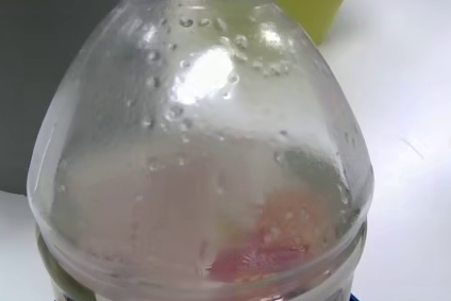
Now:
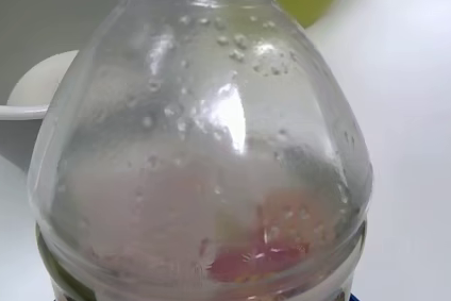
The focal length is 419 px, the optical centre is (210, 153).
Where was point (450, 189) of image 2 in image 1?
out of view
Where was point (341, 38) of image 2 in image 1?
[345, 63]
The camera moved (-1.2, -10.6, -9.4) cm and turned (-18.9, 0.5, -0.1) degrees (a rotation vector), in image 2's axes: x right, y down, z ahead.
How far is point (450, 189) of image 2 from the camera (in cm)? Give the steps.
Same point in image 1: out of view, so can't triangulate
Depth: about 45.6 cm
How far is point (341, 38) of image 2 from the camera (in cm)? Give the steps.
Same point in image 1: (345, 63)
Lens distortion: small
Corrected for the turn = (345, 63) rotated by (18.9, -0.5, 0.1) degrees = (360, -98)
Parallax in y = -98 - 38 = -136 px
Pixels from centre = -98 - 153 = -251 px
Depth = (focal length * move down - pixels from centre * move ahead) / parallax = (419 * (-10.6) - (-251) * (-9.4)) / (-136) = (-4441.4 - 2359.4) / (-136) = -6800.8 / (-136) = 50.0 cm
